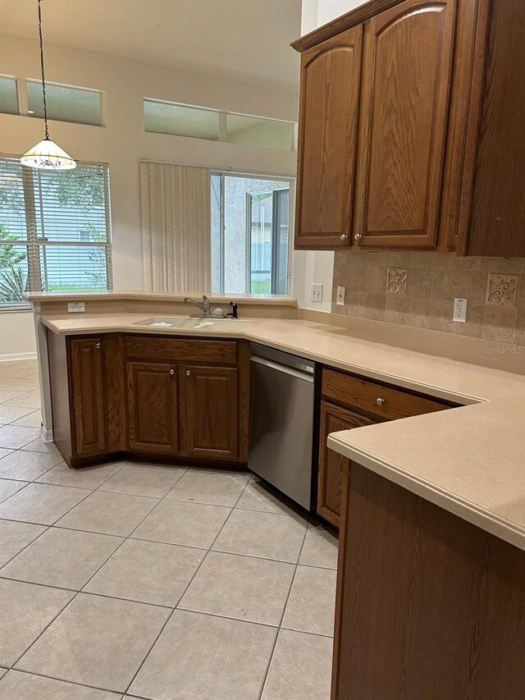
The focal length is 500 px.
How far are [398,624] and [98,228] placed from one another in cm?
583

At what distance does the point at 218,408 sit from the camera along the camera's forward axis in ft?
9.68

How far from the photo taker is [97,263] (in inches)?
242

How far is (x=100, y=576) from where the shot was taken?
6.86 ft

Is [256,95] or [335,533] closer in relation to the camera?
[335,533]

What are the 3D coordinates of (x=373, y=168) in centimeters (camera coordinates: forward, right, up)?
(228, 51, 82)

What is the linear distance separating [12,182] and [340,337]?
4671 mm

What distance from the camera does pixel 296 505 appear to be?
106 inches

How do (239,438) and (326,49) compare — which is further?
(239,438)

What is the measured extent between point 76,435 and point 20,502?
47 centimetres

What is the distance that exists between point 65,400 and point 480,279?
2408mm

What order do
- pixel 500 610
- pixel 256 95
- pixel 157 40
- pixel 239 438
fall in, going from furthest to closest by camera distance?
pixel 256 95 > pixel 157 40 > pixel 239 438 > pixel 500 610

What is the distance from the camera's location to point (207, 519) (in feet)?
8.35

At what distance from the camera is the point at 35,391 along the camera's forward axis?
474 cm

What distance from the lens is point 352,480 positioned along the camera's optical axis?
4.15 feet

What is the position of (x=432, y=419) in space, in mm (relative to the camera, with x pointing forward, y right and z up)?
(1438, 489, -200)

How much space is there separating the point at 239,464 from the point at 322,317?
3.43 feet

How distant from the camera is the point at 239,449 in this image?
9.80 ft

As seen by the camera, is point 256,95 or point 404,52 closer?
point 404,52

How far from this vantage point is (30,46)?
5359 mm

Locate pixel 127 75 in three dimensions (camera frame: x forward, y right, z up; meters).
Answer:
(5.86, -1.58, 3.22)

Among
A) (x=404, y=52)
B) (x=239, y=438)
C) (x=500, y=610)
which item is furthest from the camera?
(x=239, y=438)

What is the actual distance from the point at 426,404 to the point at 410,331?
79 centimetres
